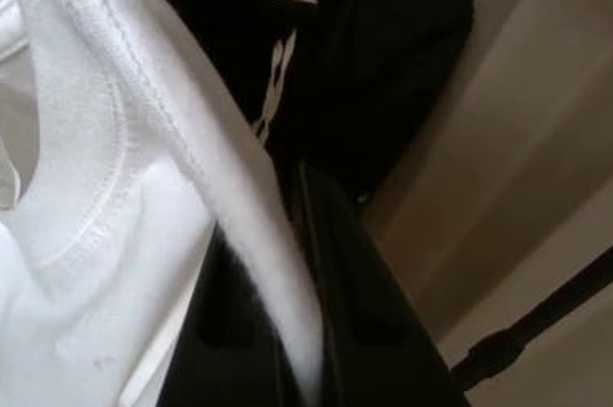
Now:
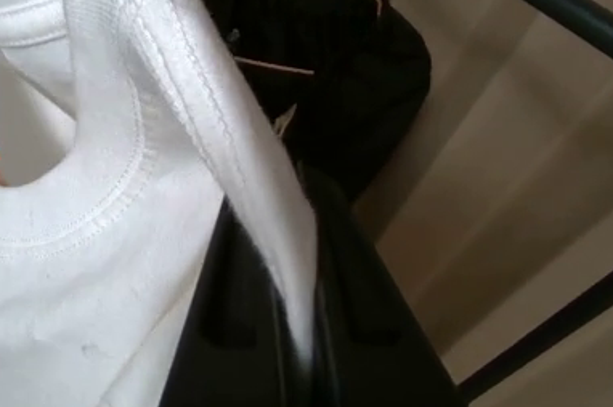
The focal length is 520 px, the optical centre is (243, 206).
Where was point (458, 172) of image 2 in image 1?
[496, 96]
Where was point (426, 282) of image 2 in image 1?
[468, 221]
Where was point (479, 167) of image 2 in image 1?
[519, 87]
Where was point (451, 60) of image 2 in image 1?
out of view
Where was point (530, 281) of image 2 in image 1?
[585, 208]
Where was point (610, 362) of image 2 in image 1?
out of view
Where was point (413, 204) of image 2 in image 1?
[448, 137]
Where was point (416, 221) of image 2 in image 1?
[453, 156]
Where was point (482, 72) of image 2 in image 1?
out of view
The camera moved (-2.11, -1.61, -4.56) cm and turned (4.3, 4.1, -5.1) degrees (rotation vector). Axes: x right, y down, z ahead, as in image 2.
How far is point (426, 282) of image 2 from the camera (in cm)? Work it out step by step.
Match in image 1: (468, 221)
Lens distortion: small
With the camera's turn undone = (468, 221) rotated by (-4.3, -4.1, 5.1) degrees = (423, 277)
Disparity in y = 277 − 282 = -5 px, too small to triangulate
Estimated depth ≈ 89.1 cm
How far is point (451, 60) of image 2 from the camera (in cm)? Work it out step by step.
Match in image 1: out of view, so can't triangulate
Estimated depth ≈ 72.1 cm
